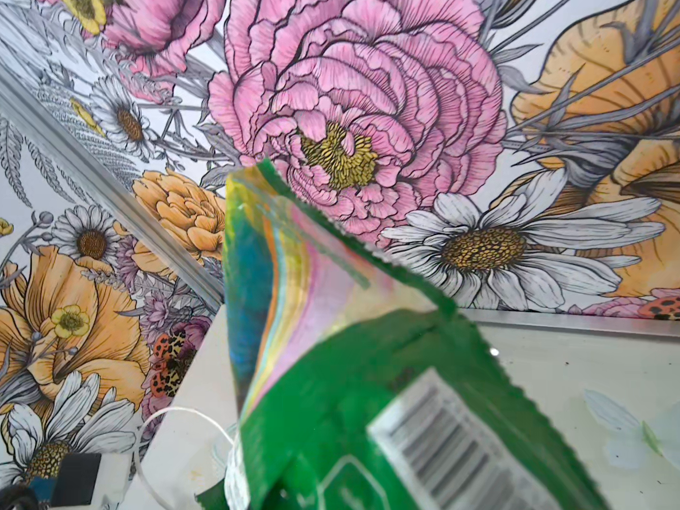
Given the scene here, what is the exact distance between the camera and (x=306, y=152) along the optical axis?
0.436 meters

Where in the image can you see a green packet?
(353, 405)

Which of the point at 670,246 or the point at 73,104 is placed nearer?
the point at 670,246

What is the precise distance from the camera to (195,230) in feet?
2.175

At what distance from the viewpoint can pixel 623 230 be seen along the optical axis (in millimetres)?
394

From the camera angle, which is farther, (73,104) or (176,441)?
(176,441)

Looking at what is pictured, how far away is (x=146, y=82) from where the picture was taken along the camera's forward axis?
0.426 metres

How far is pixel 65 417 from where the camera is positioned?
1.727 ft

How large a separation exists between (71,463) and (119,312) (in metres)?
0.510

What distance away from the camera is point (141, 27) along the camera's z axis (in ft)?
1.228

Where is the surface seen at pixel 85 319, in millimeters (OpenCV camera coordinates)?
(-490, 115, 568)

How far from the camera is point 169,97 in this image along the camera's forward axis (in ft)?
1.422

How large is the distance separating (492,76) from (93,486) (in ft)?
1.440

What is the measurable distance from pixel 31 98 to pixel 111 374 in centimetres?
48.0

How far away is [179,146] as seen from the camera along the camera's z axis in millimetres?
494

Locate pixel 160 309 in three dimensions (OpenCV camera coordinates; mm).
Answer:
(-419, 118, 709)

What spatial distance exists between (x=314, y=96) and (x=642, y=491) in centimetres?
52.8

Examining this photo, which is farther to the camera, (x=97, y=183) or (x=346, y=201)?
(x=97, y=183)
